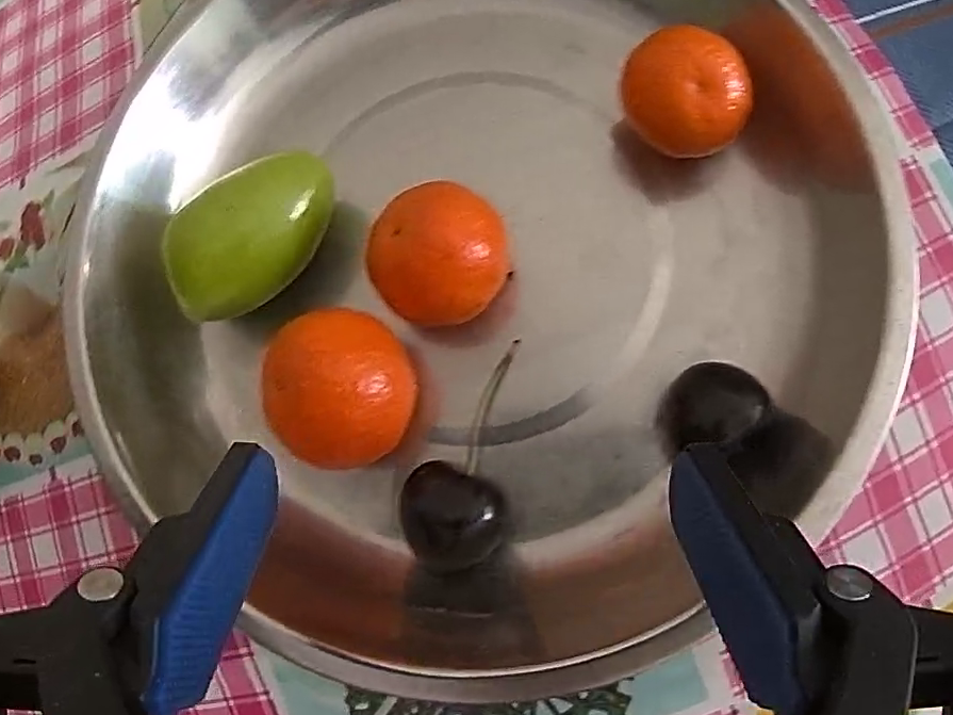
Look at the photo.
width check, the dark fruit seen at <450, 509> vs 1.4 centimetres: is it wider yes
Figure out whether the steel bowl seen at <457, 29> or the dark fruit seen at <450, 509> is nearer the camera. the dark fruit
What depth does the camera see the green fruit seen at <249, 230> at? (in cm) 16.1 centimetres
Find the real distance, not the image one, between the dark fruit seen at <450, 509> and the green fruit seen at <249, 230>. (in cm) 8.6 centimetres
